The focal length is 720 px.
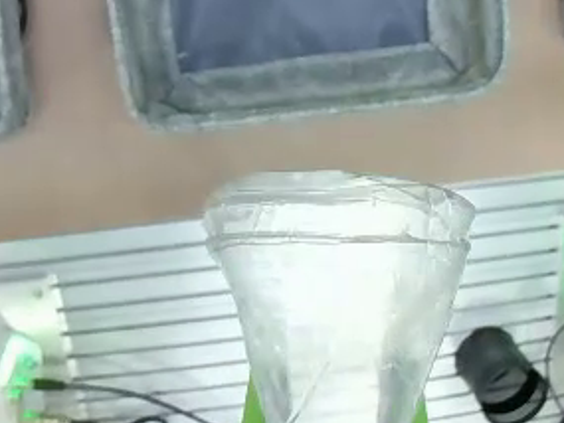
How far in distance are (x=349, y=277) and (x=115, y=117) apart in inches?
19.34

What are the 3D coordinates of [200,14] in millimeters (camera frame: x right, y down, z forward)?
(-65, -156, 554)

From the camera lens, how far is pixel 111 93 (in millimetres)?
573

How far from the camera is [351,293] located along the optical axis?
11.9 centimetres

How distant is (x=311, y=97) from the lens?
56.7 centimetres

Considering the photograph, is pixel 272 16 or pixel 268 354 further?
pixel 272 16

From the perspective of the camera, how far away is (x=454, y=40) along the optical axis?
564mm

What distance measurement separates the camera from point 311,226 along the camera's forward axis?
12.0 centimetres

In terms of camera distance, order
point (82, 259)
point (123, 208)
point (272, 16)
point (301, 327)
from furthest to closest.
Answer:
point (82, 259)
point (123, 208)
point (272, 16)
point (301, 327)

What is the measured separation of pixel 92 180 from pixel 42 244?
19.3cm

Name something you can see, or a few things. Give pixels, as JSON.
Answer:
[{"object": "crushed clear plastic bottle", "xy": [335, 311]}]

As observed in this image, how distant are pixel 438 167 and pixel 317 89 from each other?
13.0 centimetres

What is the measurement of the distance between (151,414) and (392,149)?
0.444 meters

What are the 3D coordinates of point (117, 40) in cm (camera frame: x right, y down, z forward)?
(-11.4, -11.9, 48.0)

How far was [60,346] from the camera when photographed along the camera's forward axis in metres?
0.778

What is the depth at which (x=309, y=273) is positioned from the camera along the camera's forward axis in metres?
0.120

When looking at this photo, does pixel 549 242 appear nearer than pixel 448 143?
No

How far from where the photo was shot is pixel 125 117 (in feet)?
1.905
